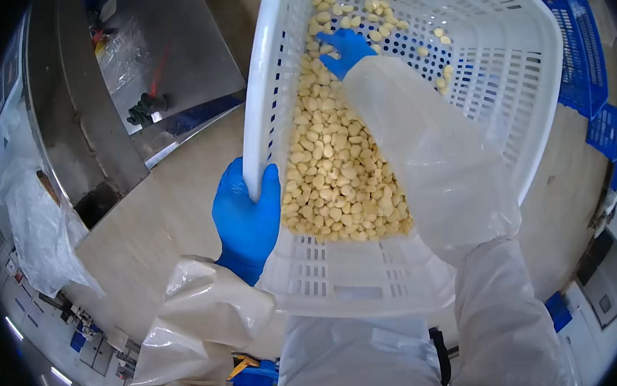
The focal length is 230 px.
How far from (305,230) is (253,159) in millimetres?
323

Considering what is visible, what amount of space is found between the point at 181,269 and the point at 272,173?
15.5 centimetres

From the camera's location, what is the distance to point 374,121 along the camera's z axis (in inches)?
12.07

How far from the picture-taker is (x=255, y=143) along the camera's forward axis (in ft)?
0.676

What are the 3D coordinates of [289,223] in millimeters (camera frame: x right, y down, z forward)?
(-44, 70, 520)

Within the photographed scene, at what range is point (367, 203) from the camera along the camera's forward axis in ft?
1.561

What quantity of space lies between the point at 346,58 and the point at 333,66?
0.027 metres

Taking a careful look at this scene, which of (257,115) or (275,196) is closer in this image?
(257,115)

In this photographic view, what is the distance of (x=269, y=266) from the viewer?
423 mm

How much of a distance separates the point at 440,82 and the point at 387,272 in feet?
1.525

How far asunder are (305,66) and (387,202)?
0.347 m

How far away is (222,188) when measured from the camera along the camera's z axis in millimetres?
231

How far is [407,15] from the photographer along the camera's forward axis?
0.350 metres

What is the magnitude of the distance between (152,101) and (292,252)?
71.6 centimetres

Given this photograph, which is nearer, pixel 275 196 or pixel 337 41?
pixel 275 196

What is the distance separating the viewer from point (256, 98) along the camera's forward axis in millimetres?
186

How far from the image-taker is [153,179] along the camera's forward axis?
1.060 meters

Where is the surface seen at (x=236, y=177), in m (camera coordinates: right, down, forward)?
(-0.074, -0.016, 0.224)

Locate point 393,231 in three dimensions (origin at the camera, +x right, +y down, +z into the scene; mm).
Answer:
(218, 99, 543)

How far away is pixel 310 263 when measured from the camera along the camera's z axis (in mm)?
455

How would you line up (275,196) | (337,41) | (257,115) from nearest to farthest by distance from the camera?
(257,115) → (275,196) → (337,41)

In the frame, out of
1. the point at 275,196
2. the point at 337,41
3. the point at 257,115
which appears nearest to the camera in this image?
the point at 257,115
